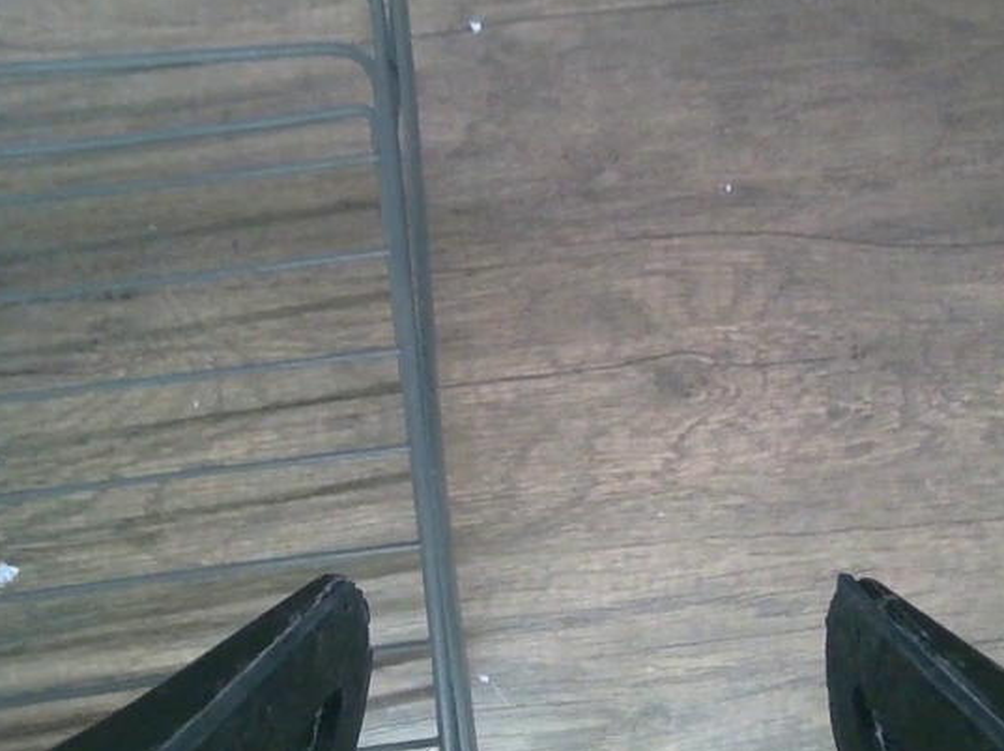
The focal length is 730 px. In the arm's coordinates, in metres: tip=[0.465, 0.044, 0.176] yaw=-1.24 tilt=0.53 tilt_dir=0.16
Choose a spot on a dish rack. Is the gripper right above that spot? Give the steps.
Dish rack: pixel (202, 443)
Where the gripper would land: (552, 495)
Gap right in the picture ≈ -0.117 m
Gap up in the picture ≈ 0.018 m
Picture right, in the arm's axes = (cos(yaw), sin(yaw)) = (cos(-1.24), sin(-1.24)) = (0.325, -0.946)
Picture up, in the arm's axes = (-sin(yaw), cos(yaw)) = (0.946, 0.325)
Move = gap right × picture right + gap up × picture up = -0.117 × (0.325, -0.946) + 0.018 × (0.946, 0.325) = (-0.021, 0.117) m
New position = tip + move = (0.465, 0.044) + (-0.021, 0.117) = (0.444, 0.161) m
Distance to move = √((-0.021)² + 0.117²) = 0.119 m
Lined up (within 0.02 m)? 0.119 ≥ 0.02, so no
